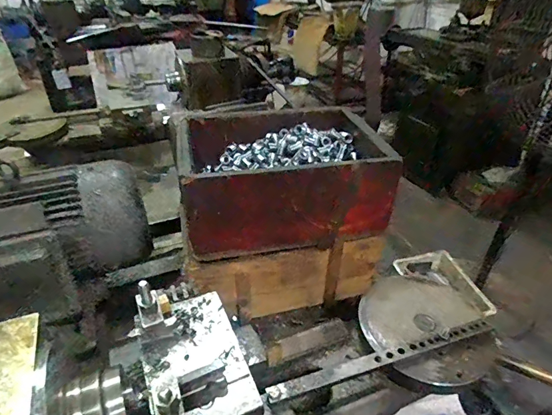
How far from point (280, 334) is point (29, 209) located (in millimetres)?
471

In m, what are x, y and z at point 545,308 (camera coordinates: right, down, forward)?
(1.278, 0.479, 1.843)

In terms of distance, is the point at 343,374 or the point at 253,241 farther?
the point at 253,241

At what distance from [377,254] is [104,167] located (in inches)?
20.09

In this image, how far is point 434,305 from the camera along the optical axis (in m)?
0.599

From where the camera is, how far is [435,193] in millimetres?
2362

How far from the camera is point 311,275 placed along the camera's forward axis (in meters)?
0.717

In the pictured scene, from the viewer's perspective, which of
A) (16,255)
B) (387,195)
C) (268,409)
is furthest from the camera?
(387,195)

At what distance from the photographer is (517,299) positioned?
1862mm

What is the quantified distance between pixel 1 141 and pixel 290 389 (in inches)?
44.43

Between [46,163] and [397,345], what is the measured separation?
3.798 feet

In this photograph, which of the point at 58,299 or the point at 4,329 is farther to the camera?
the point at 58,299

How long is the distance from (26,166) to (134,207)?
0.792 meters

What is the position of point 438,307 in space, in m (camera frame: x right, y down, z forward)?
(0.249, 0.154, 0.596)

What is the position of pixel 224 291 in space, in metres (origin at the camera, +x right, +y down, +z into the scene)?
(-0.090, 0.146, 0.674)

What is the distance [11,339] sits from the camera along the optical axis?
0.366 m

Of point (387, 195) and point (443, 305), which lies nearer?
point (443, 305)

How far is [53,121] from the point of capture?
113.6cm

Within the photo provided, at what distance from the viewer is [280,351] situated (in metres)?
0.554

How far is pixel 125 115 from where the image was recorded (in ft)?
3.603

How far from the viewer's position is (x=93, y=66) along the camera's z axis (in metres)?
2.572

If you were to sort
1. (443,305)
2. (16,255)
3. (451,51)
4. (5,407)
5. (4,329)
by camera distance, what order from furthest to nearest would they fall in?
(451,51) > (443,305) > (16,255) > (4,329) > (5,407)

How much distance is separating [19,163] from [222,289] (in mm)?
923
